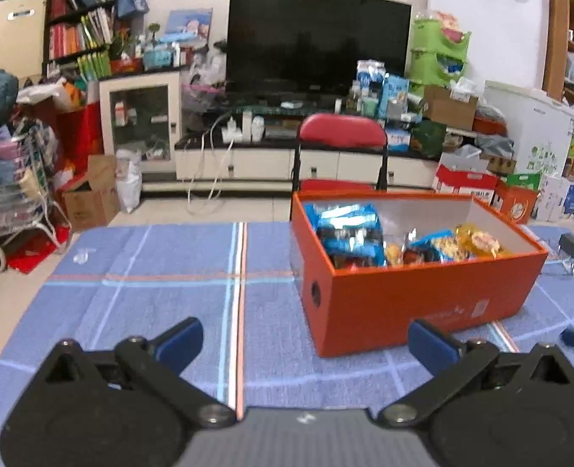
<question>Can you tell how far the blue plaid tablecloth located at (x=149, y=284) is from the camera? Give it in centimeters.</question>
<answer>Roughly 38 cm from the viewpoint.</answer>
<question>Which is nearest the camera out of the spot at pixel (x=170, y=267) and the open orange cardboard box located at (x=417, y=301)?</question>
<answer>The open orange cardboard box located at (x=417, y=301) is closest.</answer>
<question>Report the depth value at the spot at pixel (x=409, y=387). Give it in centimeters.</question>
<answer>That's 25 cm.</answer>
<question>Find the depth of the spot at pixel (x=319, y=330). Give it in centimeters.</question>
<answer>About 29 cm from the camera.</answer>
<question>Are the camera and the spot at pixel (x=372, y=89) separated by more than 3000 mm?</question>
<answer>Nope</answer>
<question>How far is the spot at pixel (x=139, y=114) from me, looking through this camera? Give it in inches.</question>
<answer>Somewhere near 60 in.</answer>
